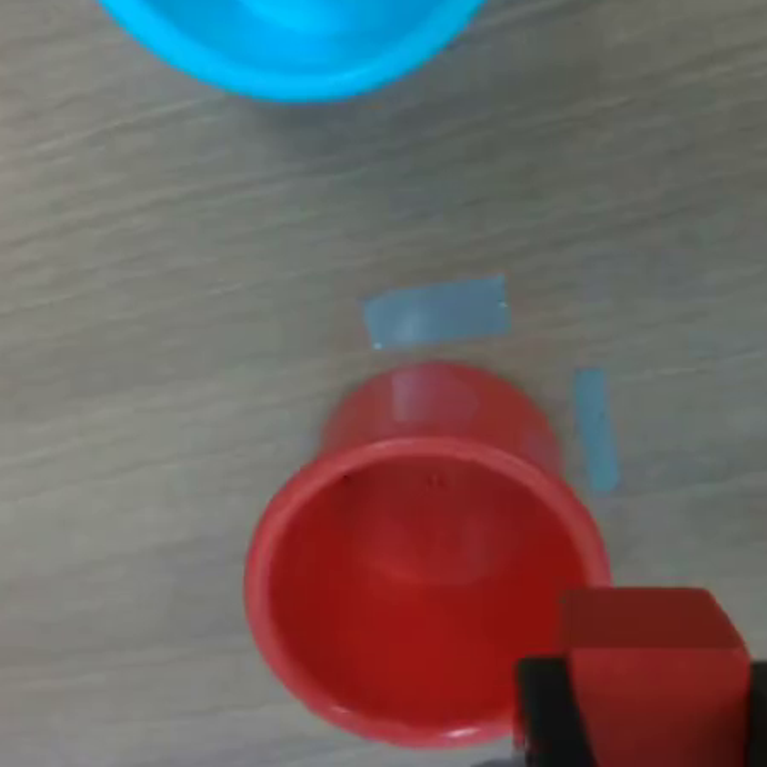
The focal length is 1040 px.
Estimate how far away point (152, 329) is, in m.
0.33
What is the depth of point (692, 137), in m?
0.30
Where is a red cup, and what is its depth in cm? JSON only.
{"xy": [415, 561], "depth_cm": 34.0}
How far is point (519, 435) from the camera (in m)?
0.28
